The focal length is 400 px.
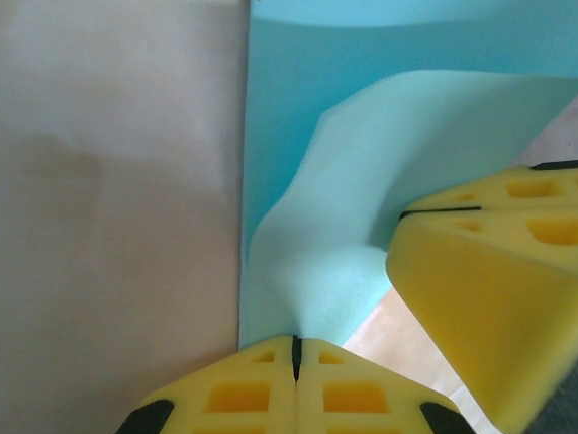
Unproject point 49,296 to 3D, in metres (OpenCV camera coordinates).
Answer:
(-0.038, 0.013, 0.062)

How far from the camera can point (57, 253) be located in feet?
0.199

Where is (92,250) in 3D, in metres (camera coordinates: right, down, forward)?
(-0.031, 0.005, 0.063)

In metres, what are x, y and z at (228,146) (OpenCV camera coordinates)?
(-0.010, -0.012, 0.069)

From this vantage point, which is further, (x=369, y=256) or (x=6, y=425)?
(x=369, y=256)

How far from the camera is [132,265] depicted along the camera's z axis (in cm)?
6.8

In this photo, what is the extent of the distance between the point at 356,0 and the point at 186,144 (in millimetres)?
39

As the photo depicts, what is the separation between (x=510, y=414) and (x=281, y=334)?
46mm

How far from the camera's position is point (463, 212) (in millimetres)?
80

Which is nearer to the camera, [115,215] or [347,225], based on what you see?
[115,215]

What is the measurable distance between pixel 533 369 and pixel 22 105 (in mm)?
84

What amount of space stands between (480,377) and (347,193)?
42 millimetres

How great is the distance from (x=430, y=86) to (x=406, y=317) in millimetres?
66

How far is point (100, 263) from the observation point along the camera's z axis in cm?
6.5

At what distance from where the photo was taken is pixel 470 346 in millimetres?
71

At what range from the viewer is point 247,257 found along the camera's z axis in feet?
0.254

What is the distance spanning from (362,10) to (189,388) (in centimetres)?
7.3

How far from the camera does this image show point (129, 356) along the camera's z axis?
73mm

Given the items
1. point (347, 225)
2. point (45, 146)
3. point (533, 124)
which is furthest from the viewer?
point (533, 124)

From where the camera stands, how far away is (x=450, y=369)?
5.65 inches

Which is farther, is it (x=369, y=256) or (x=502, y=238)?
(x=369, y=256)

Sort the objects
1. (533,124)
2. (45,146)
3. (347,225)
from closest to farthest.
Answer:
1. (45,146)
2. (347,225)
3. (533,124)

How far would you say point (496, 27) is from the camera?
0.090 m
